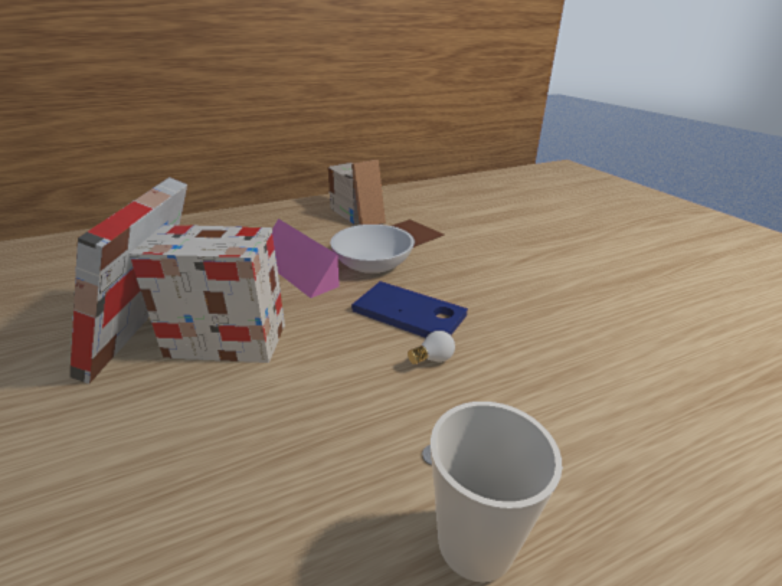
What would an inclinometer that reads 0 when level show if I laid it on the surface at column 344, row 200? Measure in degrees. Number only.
90
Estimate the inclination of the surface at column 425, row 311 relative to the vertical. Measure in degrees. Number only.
89
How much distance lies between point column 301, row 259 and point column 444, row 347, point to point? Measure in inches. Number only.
9.0
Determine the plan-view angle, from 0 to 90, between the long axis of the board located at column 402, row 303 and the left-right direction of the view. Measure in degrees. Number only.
31
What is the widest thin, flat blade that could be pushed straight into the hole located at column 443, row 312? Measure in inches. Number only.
0.9
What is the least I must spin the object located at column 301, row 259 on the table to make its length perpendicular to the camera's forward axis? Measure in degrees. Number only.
49
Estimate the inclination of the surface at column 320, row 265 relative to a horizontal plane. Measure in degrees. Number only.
48
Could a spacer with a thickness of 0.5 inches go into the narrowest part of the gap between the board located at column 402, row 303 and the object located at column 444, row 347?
Nope
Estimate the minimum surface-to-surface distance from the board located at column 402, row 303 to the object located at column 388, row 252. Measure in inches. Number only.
0.7
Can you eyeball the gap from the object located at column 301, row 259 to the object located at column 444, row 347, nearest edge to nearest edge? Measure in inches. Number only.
6.0
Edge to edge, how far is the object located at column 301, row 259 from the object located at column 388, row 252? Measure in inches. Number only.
0.6
